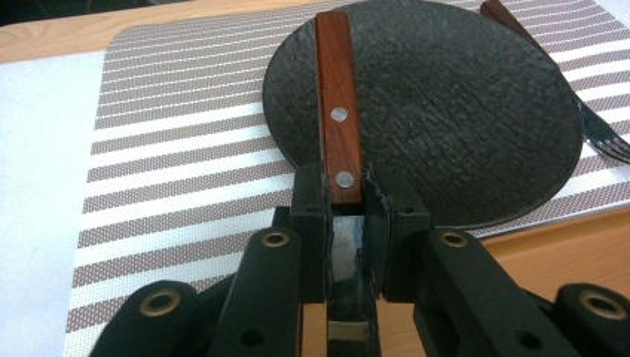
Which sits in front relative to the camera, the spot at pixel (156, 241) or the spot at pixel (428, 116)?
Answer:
The spot at pixel (156, 241)
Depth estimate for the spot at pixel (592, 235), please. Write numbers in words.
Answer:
Eighteen centimetres
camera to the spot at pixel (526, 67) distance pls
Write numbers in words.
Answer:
Twenty-four centimetres
